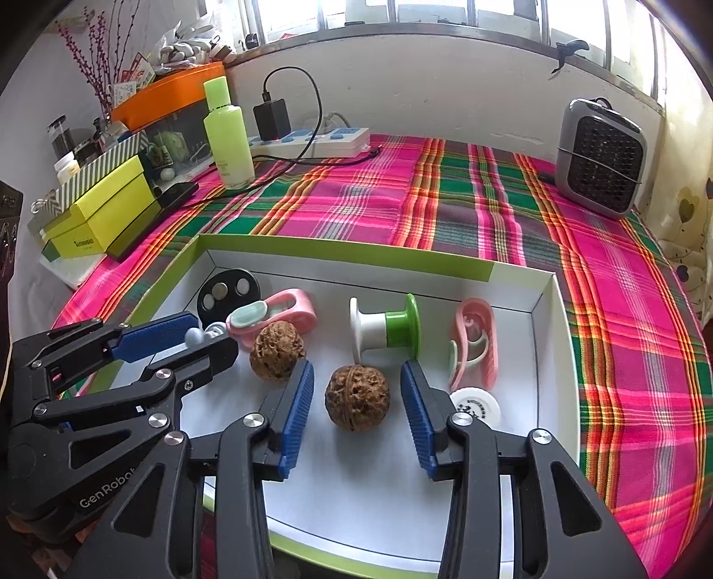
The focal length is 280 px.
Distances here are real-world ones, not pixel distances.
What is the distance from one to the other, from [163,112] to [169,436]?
21.78 inches

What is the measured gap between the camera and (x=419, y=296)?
16.2 centimetres

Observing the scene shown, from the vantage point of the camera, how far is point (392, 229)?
0.214 meters

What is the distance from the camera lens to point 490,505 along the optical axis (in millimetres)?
44

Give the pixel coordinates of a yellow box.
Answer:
(107, 214)

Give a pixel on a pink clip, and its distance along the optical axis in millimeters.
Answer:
(474,343), 123 millimeters

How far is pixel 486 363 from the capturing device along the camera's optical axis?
0.117 metres

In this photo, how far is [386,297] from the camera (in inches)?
6.51

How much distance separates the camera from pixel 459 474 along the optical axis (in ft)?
0.206

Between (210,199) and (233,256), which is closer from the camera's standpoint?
(233,256)

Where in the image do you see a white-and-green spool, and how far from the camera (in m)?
(385,332), 0.123 m

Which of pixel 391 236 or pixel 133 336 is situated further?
pixel 391 236

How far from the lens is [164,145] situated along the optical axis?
1.276 ft

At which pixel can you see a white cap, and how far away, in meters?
(474, 406), 0.099 meters

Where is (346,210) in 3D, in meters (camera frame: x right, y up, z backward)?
(-0.007, 0.080, -0.240)

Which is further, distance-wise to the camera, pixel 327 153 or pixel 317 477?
pixel 327 153

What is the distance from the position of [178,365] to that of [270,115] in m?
0.394

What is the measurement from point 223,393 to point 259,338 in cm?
4.3

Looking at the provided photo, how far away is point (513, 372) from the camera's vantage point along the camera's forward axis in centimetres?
12.4

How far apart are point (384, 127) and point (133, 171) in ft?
1.511

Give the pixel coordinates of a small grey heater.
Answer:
(601, 156)

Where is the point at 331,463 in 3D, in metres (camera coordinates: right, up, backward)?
(-0.010, -0.074, -0.107)
